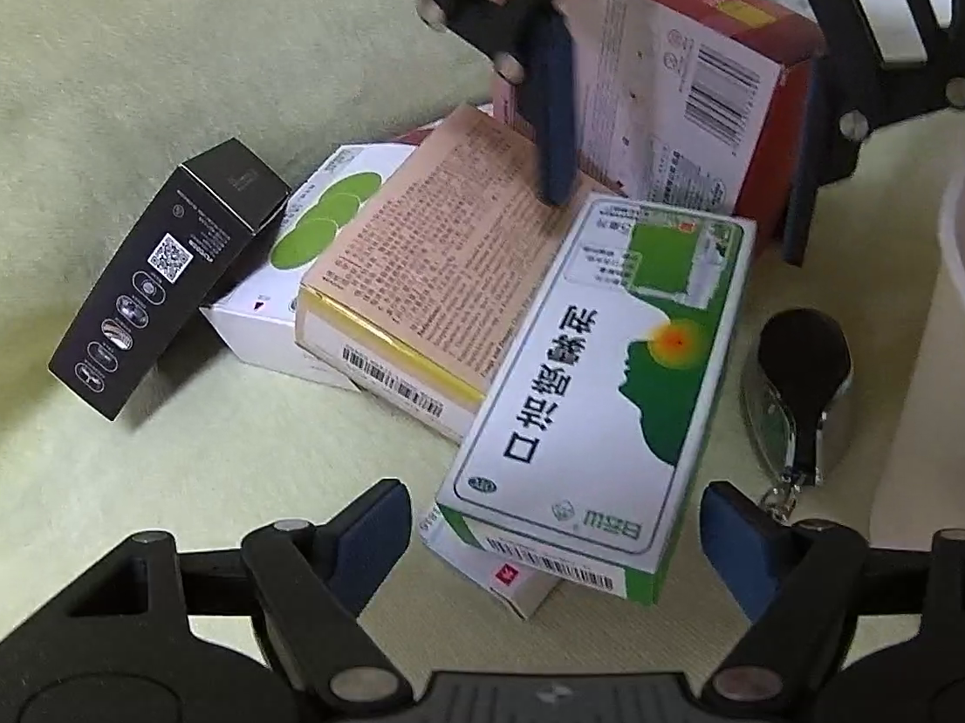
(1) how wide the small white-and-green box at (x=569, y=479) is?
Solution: 5.4 centimetres or so.
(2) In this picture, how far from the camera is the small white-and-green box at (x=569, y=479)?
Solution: Close to 14.7 centimetres.
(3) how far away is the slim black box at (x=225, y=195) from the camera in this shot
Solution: It's about 23.3 centimetres away.
